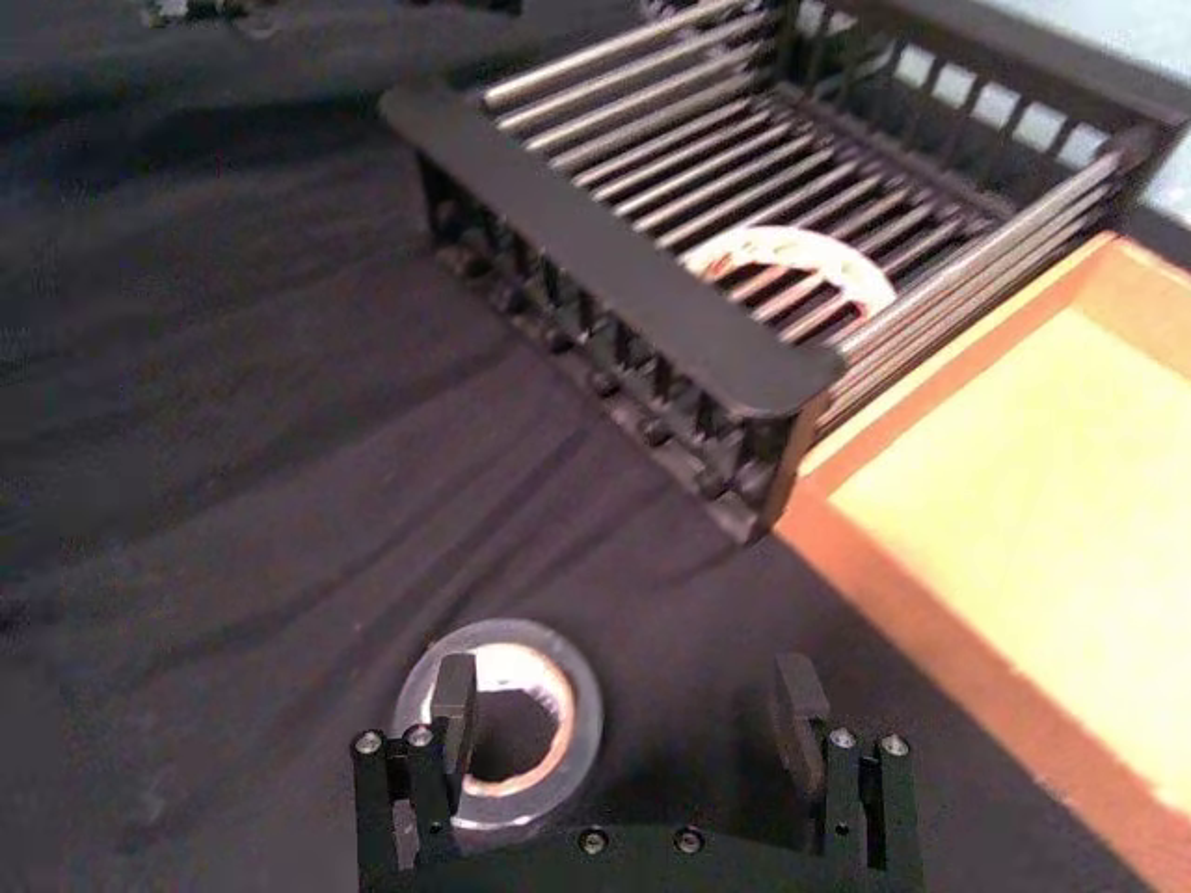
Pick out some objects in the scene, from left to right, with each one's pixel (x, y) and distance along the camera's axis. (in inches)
- black tape roll: [533, 659], 8.8 in
- white tape roll: [860, 281], 12.8 in
- black metal dish rack: [966, 149], 15.1 in

